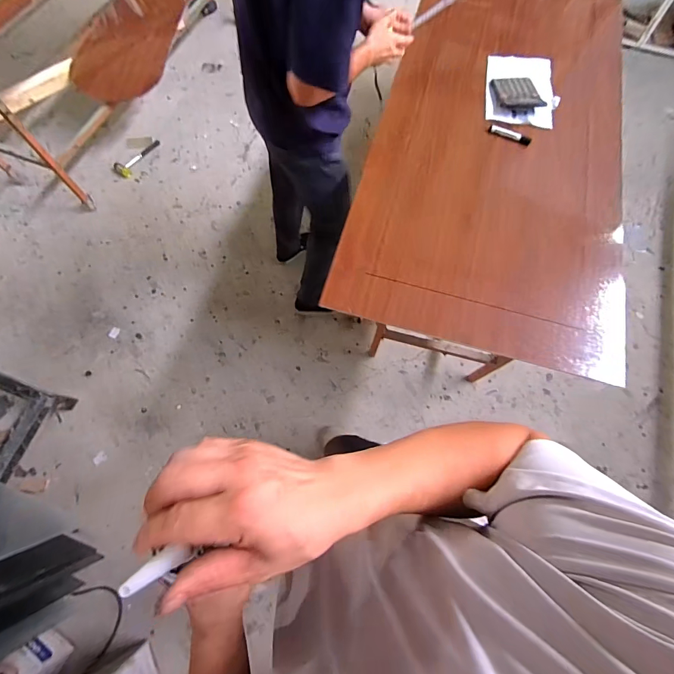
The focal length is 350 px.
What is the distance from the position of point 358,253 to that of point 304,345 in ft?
2.77

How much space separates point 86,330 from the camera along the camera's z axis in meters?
1.75

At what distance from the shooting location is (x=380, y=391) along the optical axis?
1605 millimetres

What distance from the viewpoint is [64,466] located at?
1531 mm

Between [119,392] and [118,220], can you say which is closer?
[119,392]

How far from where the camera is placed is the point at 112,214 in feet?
6.53

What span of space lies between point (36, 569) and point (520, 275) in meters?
1.61

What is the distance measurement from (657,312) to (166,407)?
8.046 ft

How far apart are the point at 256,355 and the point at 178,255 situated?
0.73 meters

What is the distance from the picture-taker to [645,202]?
2090mm

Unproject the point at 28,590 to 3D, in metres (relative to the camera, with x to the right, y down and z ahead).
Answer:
(-0.899, 0.740, 1.024)

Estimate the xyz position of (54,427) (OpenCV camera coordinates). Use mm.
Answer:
(-1209, 389, 1505)

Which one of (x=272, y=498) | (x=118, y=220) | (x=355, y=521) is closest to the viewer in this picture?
(x=272, y=498)

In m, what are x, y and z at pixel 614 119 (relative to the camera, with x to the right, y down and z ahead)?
(0.895, -0.701, 1.135)

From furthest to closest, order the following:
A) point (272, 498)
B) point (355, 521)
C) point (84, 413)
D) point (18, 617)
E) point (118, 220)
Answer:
point (118, 220) > point (84, 413) > point (18, 617) > point (355, 521) > point (272, 498)

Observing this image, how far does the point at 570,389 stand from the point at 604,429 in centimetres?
21.6

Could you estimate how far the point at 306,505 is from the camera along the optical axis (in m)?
0.24

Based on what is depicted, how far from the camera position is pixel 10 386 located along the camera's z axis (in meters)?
1.44

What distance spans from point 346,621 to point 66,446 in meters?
1.73

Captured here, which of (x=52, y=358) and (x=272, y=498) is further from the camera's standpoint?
(x=52, y=358)

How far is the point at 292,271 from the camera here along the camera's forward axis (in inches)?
72.62

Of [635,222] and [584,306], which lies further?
[635,222]

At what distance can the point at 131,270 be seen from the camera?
1.87 metres
